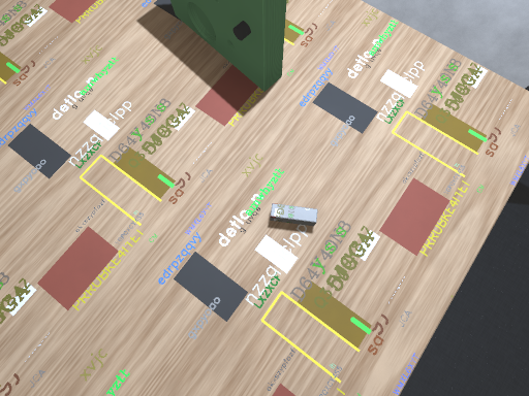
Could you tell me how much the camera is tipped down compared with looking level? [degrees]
74°
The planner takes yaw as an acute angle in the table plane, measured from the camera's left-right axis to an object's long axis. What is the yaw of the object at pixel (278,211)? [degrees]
8°
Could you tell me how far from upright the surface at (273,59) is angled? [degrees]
0°
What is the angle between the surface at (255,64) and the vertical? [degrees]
0°
